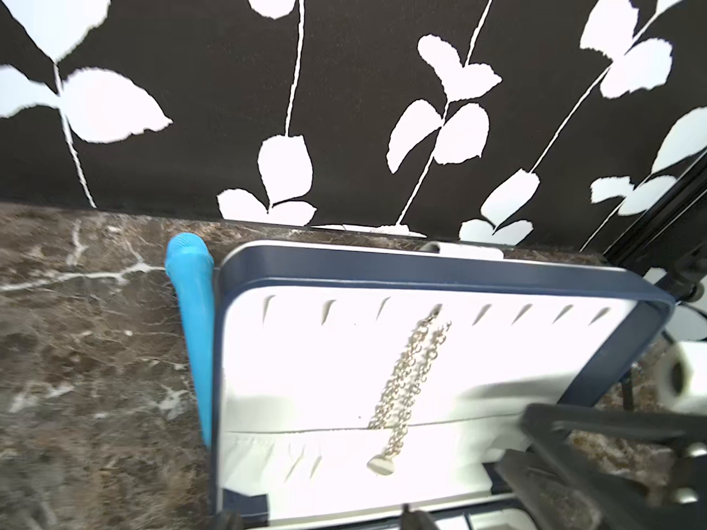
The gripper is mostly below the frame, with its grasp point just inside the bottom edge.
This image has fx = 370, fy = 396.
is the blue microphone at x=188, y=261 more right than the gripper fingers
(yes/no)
no
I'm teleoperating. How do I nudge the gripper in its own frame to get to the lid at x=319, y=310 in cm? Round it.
Travel 0 cm left, 2 cm up and 9 cm forward.
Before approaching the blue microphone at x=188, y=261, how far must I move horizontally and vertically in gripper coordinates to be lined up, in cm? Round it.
The alignment correction needed for the blue microphone at x=188, y=261 in the tool frame is 13 cm left and 3 cm down.
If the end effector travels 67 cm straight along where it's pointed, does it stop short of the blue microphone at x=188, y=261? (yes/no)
no
